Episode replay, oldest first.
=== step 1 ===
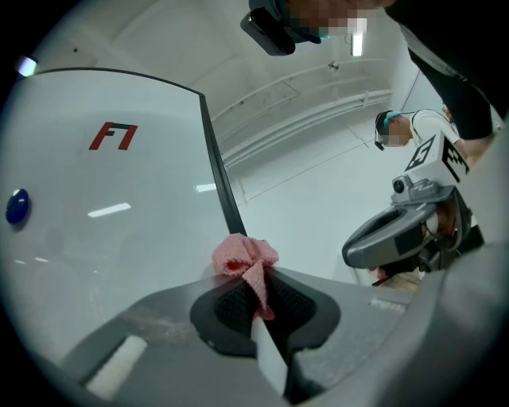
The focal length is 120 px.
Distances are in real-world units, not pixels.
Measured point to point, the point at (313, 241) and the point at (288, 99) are 2.42m apart.
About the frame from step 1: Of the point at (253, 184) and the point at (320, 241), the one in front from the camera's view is the point at (320, 241).
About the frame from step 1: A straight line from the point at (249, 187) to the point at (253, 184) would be 0.11m long.
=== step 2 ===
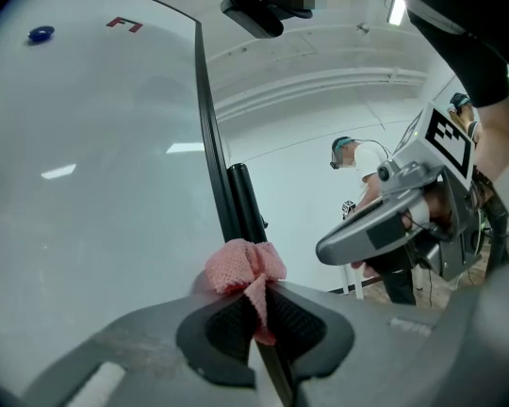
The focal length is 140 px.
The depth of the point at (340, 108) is 1.83m.
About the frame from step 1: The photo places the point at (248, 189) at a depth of 2.33m.
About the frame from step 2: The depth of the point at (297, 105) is 2.06m.
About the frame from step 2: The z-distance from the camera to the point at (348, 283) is 1.57m.
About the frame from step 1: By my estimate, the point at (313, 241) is 1.71m from the camera.
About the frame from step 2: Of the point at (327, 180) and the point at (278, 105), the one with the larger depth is the point at (278, 105).
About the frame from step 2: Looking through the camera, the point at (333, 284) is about 1.65m away.
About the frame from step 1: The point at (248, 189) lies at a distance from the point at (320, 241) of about 1.57m.
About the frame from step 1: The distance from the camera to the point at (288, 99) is 1.66m.
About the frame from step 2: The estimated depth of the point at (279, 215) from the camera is 1.96m.
